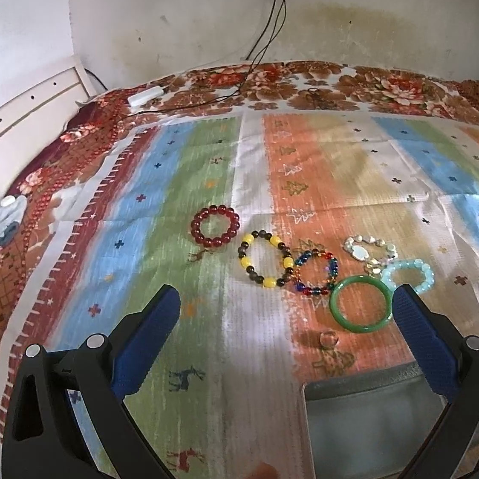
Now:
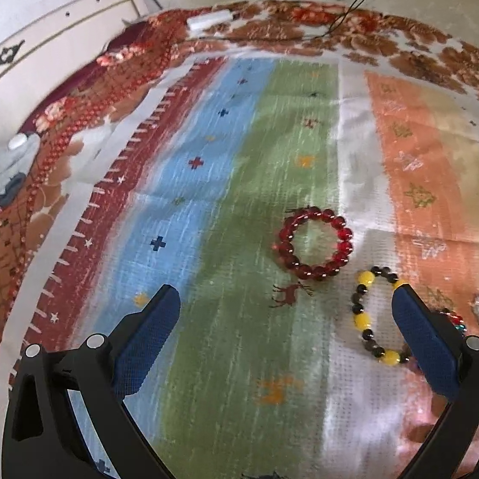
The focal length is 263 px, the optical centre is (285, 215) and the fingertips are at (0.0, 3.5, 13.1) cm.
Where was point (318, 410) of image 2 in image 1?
[218, 317]
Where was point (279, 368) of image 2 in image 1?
[192, 295]
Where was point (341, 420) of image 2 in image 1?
[236, 324]
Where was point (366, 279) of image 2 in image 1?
[247, 238]
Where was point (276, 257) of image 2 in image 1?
[190, 237]
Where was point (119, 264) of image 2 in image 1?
[95, 260]
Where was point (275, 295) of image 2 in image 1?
[190, 258]
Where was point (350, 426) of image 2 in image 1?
[243, 329]
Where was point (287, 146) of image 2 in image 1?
[199, 177]
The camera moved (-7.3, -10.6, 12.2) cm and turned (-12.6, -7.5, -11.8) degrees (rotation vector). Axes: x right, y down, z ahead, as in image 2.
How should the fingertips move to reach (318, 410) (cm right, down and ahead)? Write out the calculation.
Match in image 1: (218, 317)
Lens distortion: too large to triangulate
Estimated depth ~ 15.2 cm
Right of the camera ~ 2.4 cm
Down from the camera ~ 14.2 cm
From the fingertips = (right, down, depth) - fingertips = (2.4, 14.2, 15.2) - (0.0, 3.5, 13.1) = (2.4, 10.7, 2.1) cm
Is that point where the fingertips would close? no
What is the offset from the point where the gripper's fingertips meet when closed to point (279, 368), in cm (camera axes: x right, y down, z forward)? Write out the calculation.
Match in image 1: (192, 295)
Lens distortion: too large to triangulate
Estimated depth ~ 17.2 cm
Right of the camera ~ -0.5 cm
Down from the camera ~ 11.5 cm
From the fingertips = (right, down, depth) - fingertips = (-0.5, 11.5, 17.2) - (0.0, 3.5, 13.1) = (-0.5, 8.0, 4.1) cm
Is that point where the fingertips would close? no
